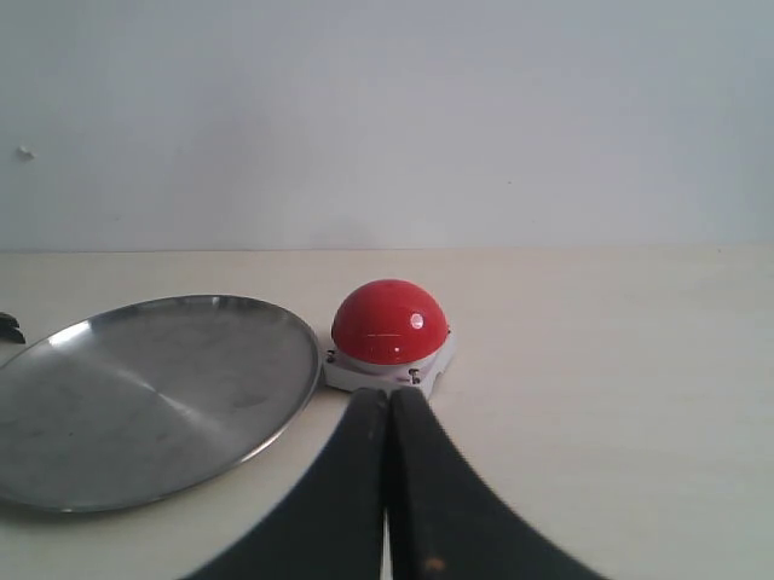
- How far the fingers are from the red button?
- 330 mm
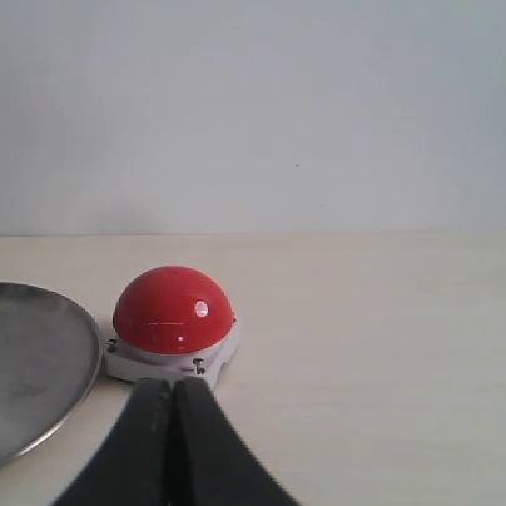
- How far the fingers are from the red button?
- 330 mm
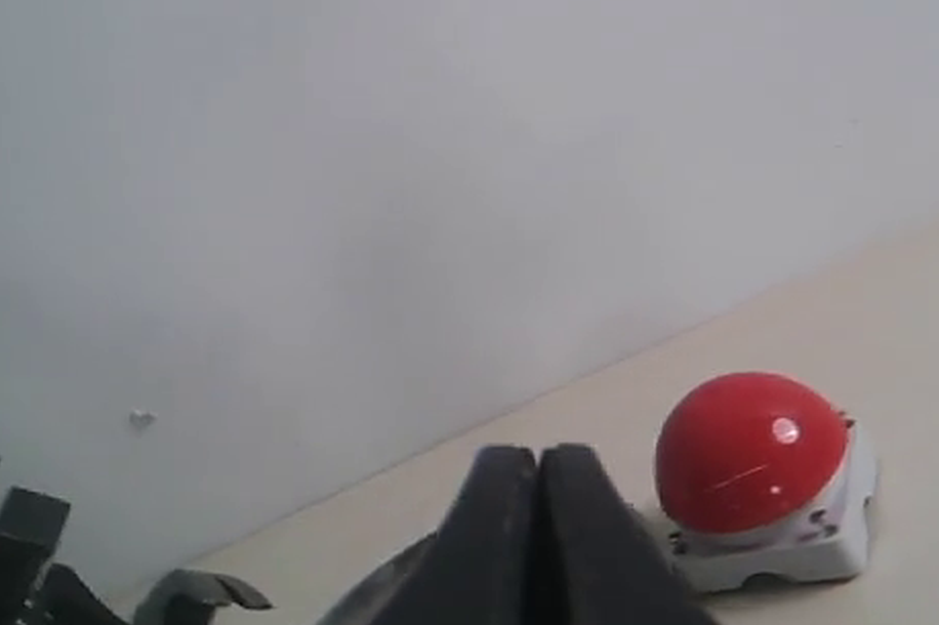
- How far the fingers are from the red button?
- 346 mm
